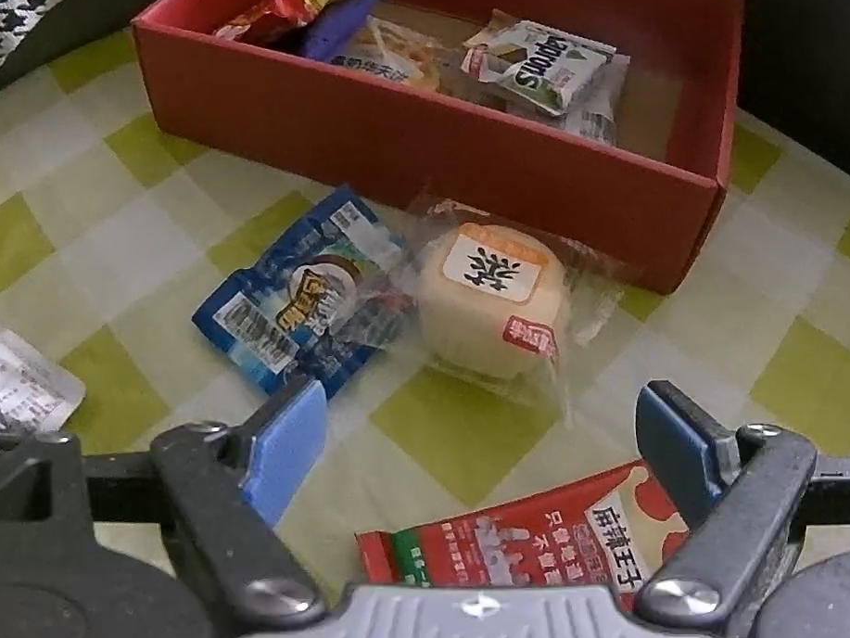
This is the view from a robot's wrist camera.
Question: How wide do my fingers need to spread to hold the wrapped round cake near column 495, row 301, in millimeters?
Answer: 55

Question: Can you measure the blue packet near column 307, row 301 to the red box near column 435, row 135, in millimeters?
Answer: 85

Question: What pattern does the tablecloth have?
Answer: The tablecloth has a checked pattern of yellow-green and whitish squares.

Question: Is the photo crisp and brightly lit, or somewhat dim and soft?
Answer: The photo is somewhat dim and soft, with fine details a little smeared.

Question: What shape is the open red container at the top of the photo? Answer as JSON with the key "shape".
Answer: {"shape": "rectangular"}

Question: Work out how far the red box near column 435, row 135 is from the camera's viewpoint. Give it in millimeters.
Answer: 281

